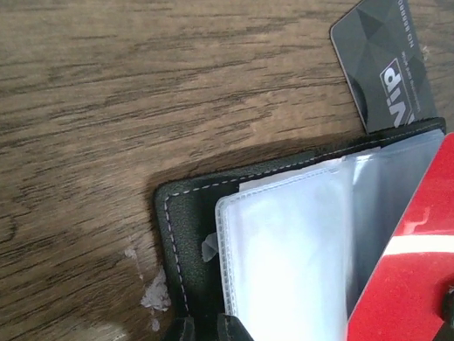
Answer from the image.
### If the gripper's shell got scuffed by the dark grey card at (x=374, y=38), which side, right or left in the camera's view, would the scuff least likely be on?
left

### Cropping away the lower part of the picture bit by bit, which of the red VIP card at (x=430, y=255) or the dark grey card at (x=374, y=38) is the last to remain?
the dark grey card

### Should a rope on the dark grey card at (x=374, y=38) be pulled rightwards to centre it in the frame?
no

### In photo terms, if a rope tied to the red VIP card at (x=430, y=255) is pulled rightwards, does the red VIP card at (x=430, y=255) move away from the centre or toward the centre?
away from the centre

